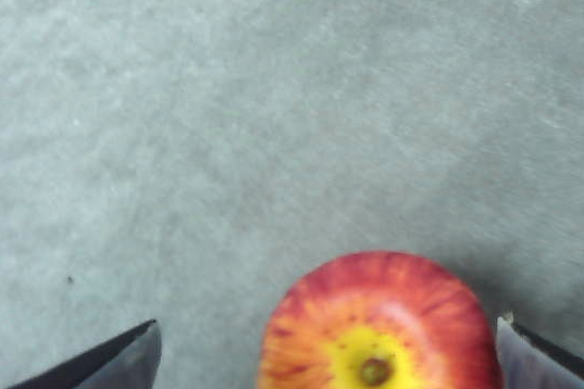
Tell me the distance from the camera to the apple near (377,371). Give it in centimetres.
Answer:
12.6 centimetres
Does aligning the hand with the apple near (377,371) involve moving right?
Answer:
yes
The apple near (377,371): how far above or below the gripper axis, as the wrist camera sees it in centimetres?
Answer:
down by 0.5 centimetres
